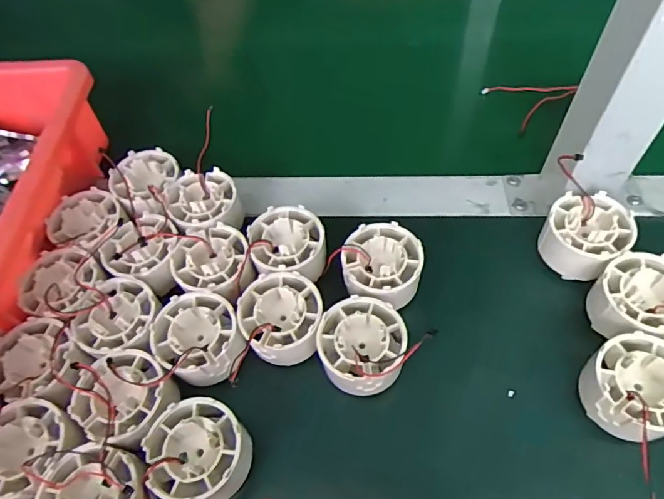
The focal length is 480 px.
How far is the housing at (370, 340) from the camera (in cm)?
29.3
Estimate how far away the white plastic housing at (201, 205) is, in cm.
36.2
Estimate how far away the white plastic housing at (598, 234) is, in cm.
32.5
